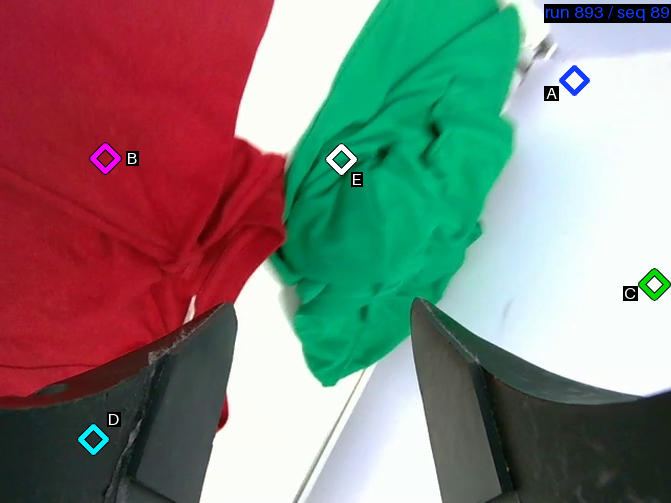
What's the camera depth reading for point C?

30.5 cm

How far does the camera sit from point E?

28.8 cm

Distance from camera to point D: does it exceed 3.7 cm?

yes

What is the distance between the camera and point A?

40.2 cm

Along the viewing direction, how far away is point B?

21.9 cm

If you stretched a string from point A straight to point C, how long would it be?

21.7 cm

